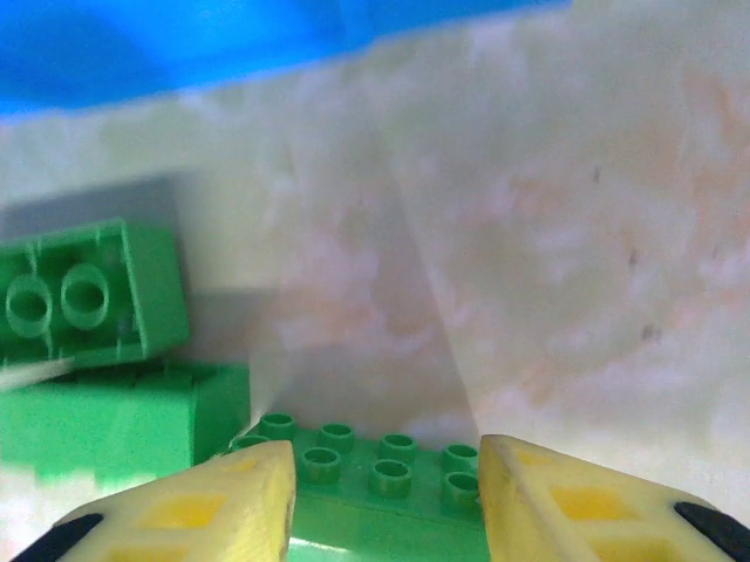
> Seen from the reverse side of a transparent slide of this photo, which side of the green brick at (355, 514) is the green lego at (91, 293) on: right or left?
Right.
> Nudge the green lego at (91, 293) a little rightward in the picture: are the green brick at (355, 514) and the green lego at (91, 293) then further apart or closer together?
Closer together.
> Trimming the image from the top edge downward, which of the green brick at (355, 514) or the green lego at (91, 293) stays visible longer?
The green brick.
